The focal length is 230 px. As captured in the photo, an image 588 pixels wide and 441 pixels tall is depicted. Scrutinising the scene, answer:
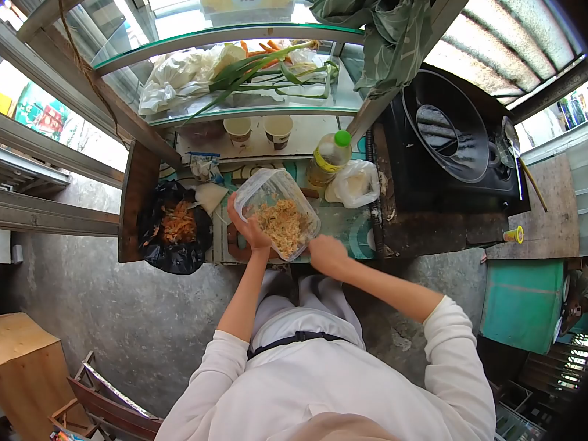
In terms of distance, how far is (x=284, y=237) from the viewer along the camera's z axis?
1.761 feet

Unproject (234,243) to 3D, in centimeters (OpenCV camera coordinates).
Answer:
(-16.0, 6.2, 59.1)

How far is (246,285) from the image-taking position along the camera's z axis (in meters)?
0.422

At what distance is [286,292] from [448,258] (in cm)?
151.0

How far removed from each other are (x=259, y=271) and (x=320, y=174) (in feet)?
1.039

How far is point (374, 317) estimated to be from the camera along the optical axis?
1.575m

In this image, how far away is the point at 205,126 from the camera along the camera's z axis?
502 mm

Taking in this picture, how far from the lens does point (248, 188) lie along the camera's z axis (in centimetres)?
44.5

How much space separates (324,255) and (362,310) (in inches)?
56.73

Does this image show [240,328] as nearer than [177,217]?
Yes

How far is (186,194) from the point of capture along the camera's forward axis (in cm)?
54.4

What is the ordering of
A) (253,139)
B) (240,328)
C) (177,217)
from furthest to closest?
(253,139) > (177,217) > (240,328)

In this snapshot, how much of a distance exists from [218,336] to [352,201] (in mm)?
423

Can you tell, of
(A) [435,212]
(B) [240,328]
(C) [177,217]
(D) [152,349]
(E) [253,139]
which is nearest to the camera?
(B) [240,328]

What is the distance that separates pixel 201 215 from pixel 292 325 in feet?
1.170

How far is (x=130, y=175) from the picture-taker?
17.53 inches

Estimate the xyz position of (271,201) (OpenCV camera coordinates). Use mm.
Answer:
(-54, -45, 543)

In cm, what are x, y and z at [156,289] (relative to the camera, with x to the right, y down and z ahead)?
(-96.5, 49.9, 132.9)

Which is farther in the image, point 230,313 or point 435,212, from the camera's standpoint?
point 435,212

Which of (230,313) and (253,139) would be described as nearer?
(230,313)

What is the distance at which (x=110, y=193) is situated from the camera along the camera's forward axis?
1.352 metres

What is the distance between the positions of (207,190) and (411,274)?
5.330 ft

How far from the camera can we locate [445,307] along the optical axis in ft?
0.933
